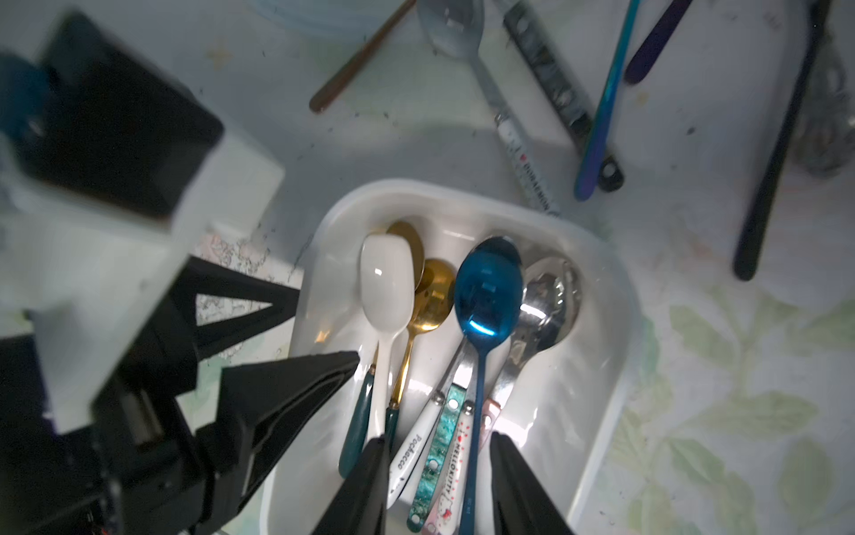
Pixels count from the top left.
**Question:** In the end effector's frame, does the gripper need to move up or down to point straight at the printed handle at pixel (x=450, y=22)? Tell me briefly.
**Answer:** Shift up.

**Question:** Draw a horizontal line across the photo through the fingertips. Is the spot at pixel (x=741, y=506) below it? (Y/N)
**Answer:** Y.

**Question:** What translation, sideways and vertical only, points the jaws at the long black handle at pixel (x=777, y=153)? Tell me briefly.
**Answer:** I'd say 19.2 centimeters right and 6.9 centimeters up.

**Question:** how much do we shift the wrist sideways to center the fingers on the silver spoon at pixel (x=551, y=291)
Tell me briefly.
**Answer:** Around 7.4 centimeters right.

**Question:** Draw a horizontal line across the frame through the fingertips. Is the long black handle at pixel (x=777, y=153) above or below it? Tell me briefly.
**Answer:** In the frame, the long black handle at pixel (x=777, y=153) is above the fingertips.

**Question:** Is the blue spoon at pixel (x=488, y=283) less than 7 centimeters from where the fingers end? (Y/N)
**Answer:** N.

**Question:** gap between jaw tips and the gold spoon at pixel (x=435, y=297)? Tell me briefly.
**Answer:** 10.6 centimeters from the fingertips.

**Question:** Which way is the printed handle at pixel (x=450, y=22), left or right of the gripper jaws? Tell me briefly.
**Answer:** It's right for the printed handle at pixel (x=450, y=22).

